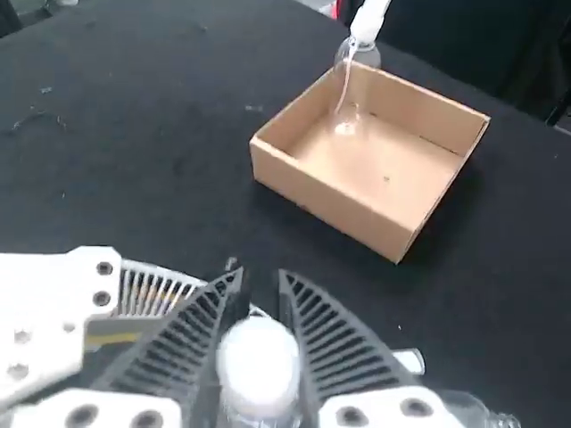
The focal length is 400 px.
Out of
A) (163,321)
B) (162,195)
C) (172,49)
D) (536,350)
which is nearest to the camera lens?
(163,321)

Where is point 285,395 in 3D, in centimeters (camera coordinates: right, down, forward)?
(0.1, 4.0, 8.8)

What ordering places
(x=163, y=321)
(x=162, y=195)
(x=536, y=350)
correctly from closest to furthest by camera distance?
1. (x=163, y=321)
2. (x=536, y=350)
3. (x=162, y=195)

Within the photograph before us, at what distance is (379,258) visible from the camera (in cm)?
32.3

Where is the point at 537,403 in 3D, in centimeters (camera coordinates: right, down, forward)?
(17.2, 13.0, 26.9)

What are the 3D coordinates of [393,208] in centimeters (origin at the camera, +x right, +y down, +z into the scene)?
(9.7, -0.1, 34.4)

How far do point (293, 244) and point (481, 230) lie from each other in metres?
0.156

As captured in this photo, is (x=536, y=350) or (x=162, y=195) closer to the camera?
(x=536, y=350)

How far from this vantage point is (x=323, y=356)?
0.089 metres

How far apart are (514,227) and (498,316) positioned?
82mm

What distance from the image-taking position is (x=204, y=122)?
1.306 feet

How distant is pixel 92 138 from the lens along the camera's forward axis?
39.0cm

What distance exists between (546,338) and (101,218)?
1.173 feet

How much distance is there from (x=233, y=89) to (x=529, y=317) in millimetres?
334

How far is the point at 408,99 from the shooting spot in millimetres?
367

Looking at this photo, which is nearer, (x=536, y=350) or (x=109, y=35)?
(x=536, y=350)

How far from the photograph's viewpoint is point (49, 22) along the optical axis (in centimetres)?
48.8

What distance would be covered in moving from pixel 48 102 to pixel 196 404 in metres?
0.430

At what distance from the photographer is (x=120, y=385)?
0.080 m

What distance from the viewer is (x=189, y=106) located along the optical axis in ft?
1.348

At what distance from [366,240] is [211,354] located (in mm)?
241

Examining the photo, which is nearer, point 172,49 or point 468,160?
point 468,160

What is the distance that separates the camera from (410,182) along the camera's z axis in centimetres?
35.8
